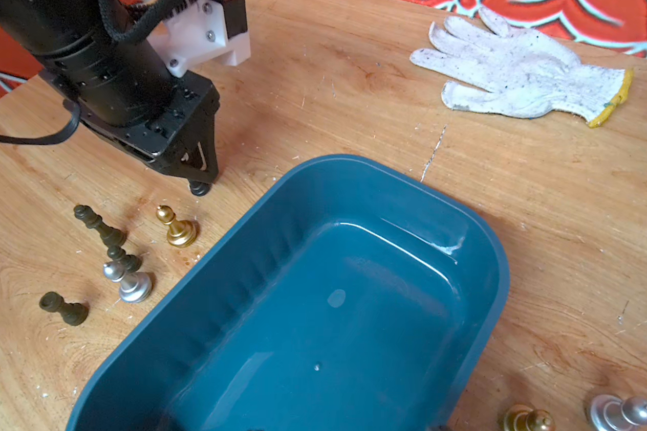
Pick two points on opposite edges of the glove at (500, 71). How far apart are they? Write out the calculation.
Actual size ≈ 20.7 cm
Edges: (431, 42), (608, 117)
Size in the image = √((608 − 431)² + (117 − 42)²) = 192 px
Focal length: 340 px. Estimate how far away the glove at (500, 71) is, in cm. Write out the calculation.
Distance = focal length × actual size ÷ size in the image = 340 × 20.7 ÷ 192 = 36.7 cm
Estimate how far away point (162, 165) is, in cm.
25.0
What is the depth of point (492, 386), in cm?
22.8
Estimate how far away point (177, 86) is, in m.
0.248
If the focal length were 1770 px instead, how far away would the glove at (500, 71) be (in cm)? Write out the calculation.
Distance = focal length × actual size ÷ size in the image = 1770 × 20.7 ÷ 192 = 190.8 cm
